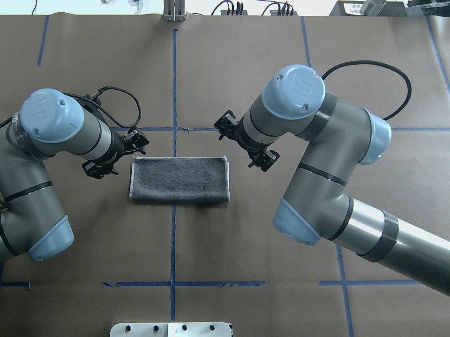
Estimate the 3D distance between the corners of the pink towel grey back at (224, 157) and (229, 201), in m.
0.118
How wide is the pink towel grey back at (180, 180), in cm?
11.9
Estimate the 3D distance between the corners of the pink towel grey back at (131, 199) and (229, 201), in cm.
24.8
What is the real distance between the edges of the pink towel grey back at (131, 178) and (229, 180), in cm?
25.0
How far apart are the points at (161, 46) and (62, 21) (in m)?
0.320
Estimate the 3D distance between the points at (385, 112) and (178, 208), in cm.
64.4
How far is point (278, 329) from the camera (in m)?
0.724
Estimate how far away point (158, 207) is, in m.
0.821
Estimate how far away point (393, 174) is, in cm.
85.7
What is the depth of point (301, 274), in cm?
76.6
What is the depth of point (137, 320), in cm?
72.3
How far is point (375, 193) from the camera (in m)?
0.836
